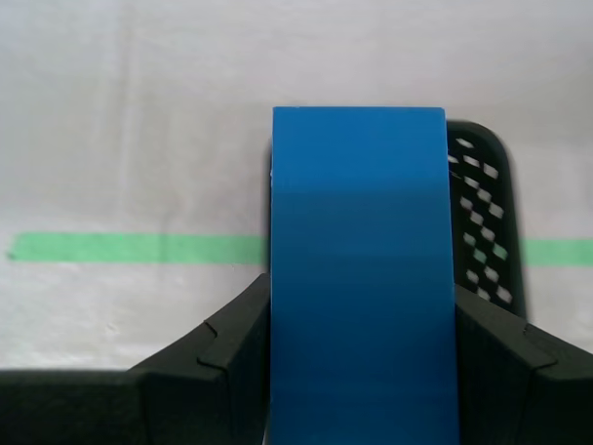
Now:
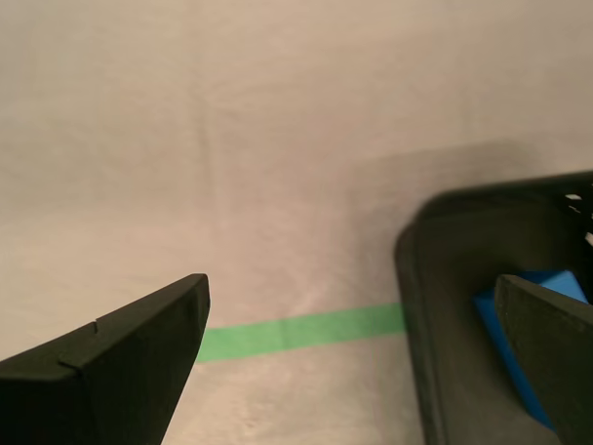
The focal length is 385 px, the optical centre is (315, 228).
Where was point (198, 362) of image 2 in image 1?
[73, 261]
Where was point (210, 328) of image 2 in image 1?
[92, 232]
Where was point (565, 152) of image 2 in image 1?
hidden
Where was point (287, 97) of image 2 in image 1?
[209, 39]
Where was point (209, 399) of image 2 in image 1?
[78, 298]
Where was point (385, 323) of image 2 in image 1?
[261, 253]
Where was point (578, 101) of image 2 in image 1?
[475, 86]
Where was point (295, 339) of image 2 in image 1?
[172, 254]
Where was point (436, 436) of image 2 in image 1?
hidden
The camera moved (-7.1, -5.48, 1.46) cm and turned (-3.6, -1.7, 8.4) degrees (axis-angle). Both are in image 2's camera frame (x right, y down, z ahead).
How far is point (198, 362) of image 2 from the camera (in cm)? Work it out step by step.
Same point in image 1: (73, 261)
Lens distortion: small
With the camera's turn undone = (73, 261) rotated by (3.6, 1.7, -8.4) degrees = (95, 270)
Parallax in x = 95 − 198 = -103 px
Pixels from centre = 95 − 315 = -220 px
Depth = (focal length × move right − pixels from centre × move ahead) / parallax = (385 × (-7.1) − (-220) × 1.46) / (-103) = (-2733.5 − (-321.2)) / (-103) = -2412.3 / (-103) = 23.4 cm
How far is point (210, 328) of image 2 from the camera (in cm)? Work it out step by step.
Same point in image 1: (92, 232)
Lens distortion: small
With the camera's turn undone = (92, 232) rotated by (3.6, 1.7, -8.4) degrees = (108, 239)
Parallax in x = 108 − 210 = -102 px
Pixels from centre = 108 − 315 = -207 px
Depth = (focal length × move right − pixels from centre × move ahead) / parallax = (385 × (-7.1) − (-207) × 1.46) / (-102) = (-2733.5 − (-302.22)) / (-102) = -2431.28 / (-102) = 23.8 cm
